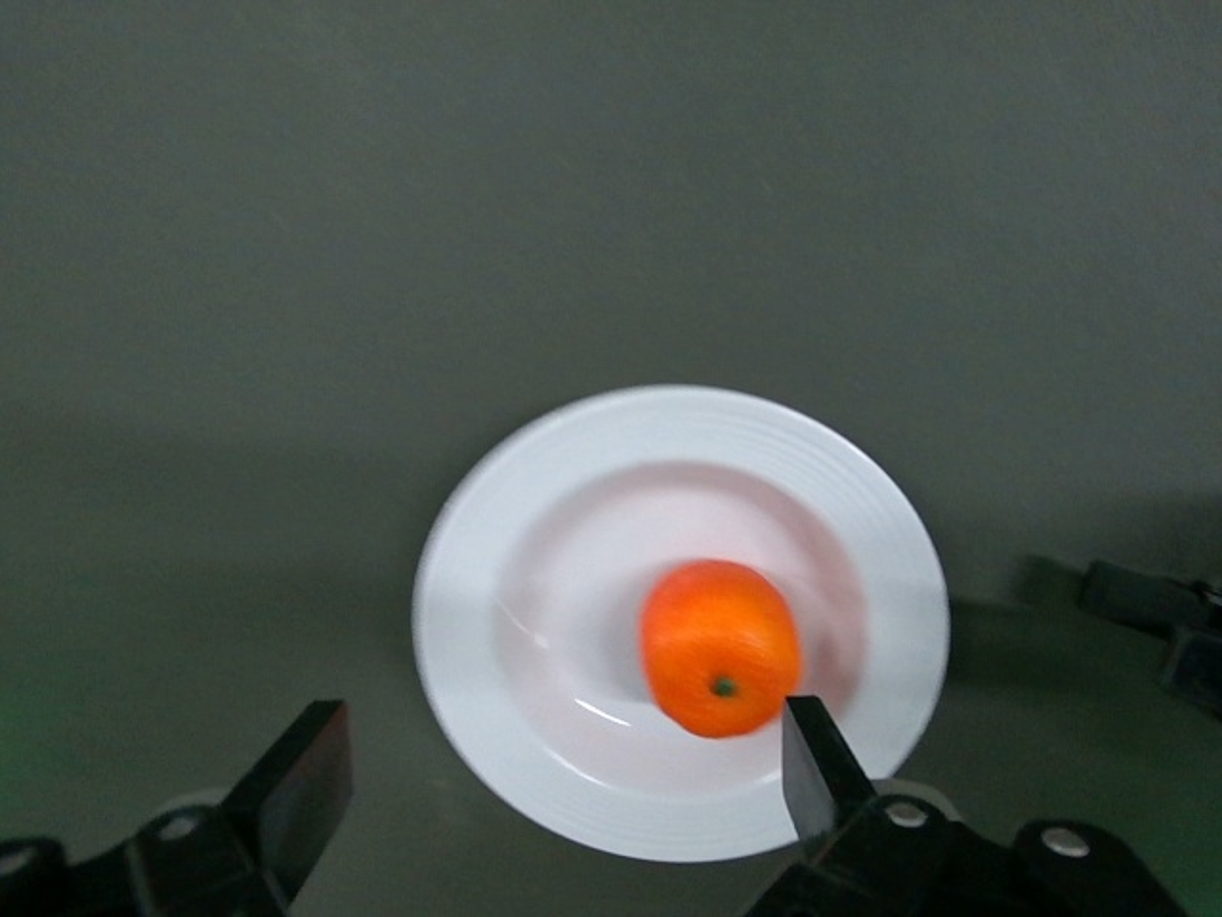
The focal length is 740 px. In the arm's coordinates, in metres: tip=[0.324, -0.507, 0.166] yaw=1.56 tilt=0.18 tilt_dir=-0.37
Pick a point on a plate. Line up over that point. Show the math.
Plate: at (573, 572)
Going straight down, the gripper lands at: (614, 522)
Offset right in the image ≈ -0.018 m
Offset up in the image ≈ -0.023 m
Image right, in the arm's axes = (cos(yaw), sin(yaw)) = (cos(1.56), sin(1.56)) = (0.011, 1.000)
Image up, in the arm's axes = (-sin(yaw), cos(yaw)) = (-1.000, 0.011)
Move = offset right · image right + offset up · image up = -0.018 · (0.011, 1.000) + (-0.023) · (-1.000, 0.011) = (0.023, -0.018) m
Target = tip + move = (0.324, -0.507) + (0.023, -0.018) = (0.347, -0.525) m
Distance to move = √(0.023² + (-0.018)²) = 0.029 m
Already lined up (within 0.02 m)? 0.029 ≥ 0.02, so no
